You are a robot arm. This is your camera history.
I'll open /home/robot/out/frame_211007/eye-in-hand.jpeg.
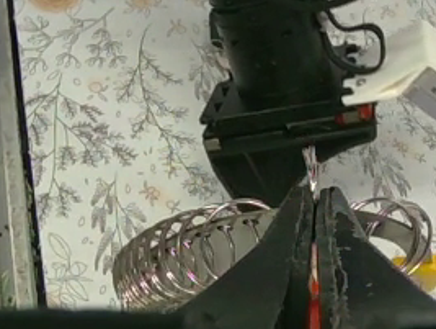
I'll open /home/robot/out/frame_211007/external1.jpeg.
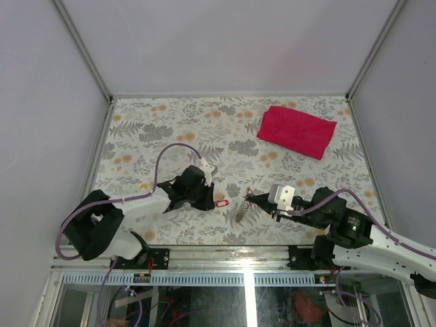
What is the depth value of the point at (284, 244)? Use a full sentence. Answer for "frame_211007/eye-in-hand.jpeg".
From the lens, the point at (284, 244) is about 10.6 cm away.
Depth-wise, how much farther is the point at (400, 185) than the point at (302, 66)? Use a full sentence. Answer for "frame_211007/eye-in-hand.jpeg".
The depth of the point at (400, 185) exceeds that of the point at (302, 66) by 14.4 cm.
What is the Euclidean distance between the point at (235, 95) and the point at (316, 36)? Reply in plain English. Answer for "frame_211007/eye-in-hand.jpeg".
Straight-line distance, the point at (235, 95) to the point at (316, 36): 6.4 cm.
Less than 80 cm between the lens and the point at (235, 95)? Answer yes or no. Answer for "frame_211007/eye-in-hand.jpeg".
Yes
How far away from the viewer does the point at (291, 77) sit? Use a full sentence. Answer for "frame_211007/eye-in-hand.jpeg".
By my estimate, the point at (291, 77) is 34.4 cm from the camera.
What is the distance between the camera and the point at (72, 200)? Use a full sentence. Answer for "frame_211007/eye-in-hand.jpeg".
The camera's distance to the point at (72, 200) comes out to 43.8 cm.
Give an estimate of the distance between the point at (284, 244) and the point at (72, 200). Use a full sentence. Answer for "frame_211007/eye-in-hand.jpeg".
The real-world distance between the point at (284, 244) and the point at (72, 200) is approximately 34.8 cm.
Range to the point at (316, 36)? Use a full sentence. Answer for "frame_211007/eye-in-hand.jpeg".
Relative to the camera, the point at (316, 36) sits at a depth of 33.6 cm.
